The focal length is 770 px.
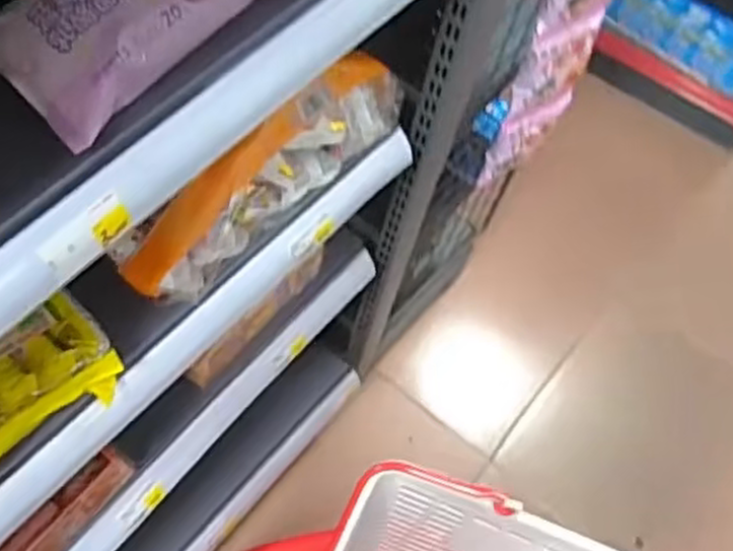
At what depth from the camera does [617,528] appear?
150.2 cm

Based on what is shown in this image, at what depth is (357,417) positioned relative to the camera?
1514 mm

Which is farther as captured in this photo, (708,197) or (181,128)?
(708,197)

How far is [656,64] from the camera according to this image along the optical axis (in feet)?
6.447

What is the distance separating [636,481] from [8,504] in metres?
1.308

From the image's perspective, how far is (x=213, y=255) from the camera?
26.47 inches

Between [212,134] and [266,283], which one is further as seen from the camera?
[266,283]

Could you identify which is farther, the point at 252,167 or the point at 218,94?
the point at 252,167

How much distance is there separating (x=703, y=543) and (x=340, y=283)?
0.906 metres

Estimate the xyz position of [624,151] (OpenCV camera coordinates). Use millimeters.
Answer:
(657, -322, 2103)

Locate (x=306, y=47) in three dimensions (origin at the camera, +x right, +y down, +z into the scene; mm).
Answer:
(-45, -160, 539)

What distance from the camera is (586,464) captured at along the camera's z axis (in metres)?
1.605

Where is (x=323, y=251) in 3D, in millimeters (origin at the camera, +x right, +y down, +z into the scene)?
(-61, -31, 997)

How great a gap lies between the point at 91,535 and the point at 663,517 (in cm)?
112.4

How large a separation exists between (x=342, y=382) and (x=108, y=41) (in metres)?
1.015

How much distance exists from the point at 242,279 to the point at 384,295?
19.88 inches

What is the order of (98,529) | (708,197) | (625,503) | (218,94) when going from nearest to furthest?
1. (218,94)
2. (98,529)
3. (625,503)
4. (708,197)

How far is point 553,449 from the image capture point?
1.614 m

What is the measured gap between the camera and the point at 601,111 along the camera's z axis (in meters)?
2.099

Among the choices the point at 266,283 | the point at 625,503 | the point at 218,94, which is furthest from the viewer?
the point at 625,503

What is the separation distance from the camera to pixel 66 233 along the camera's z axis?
437 millimetres

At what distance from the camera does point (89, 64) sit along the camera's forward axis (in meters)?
0.431

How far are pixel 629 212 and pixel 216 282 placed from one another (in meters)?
1.609
